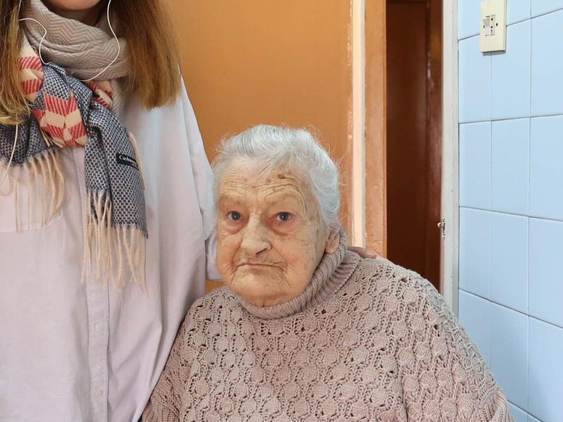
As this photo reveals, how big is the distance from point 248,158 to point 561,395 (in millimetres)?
617

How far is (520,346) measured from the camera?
1641 millimetres

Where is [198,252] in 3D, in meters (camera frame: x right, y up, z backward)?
(-0.15, -0.07, -1.61)

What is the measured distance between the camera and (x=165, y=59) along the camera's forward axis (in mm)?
1620

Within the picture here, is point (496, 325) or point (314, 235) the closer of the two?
point (314, 235)

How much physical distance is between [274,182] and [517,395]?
62 centimetres

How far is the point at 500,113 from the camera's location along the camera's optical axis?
1.66 m

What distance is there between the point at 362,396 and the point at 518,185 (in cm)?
48

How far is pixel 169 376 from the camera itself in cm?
150

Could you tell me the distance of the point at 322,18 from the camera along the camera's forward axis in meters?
2.47

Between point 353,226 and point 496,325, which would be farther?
point 353,226

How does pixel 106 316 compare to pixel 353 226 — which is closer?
pixel 106 316

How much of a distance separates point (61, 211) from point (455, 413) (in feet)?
2.25

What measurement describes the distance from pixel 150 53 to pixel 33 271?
442mm

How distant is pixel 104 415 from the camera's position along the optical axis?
1.51 metres

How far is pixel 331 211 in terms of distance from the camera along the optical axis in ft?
4.75

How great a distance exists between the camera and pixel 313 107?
97.5 inches

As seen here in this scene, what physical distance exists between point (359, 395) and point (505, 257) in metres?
0.45

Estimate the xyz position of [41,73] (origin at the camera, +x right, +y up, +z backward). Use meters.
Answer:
(-0.39, 0.23, -1.45)

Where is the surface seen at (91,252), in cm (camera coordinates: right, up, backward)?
(-31, -7, -147)

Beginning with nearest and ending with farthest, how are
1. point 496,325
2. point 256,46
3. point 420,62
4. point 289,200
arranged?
point 289,200 → point 496,325 → point 256,46 → point 420,62

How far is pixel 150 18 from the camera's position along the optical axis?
1616mm

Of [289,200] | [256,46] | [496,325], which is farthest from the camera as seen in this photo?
[256,46]
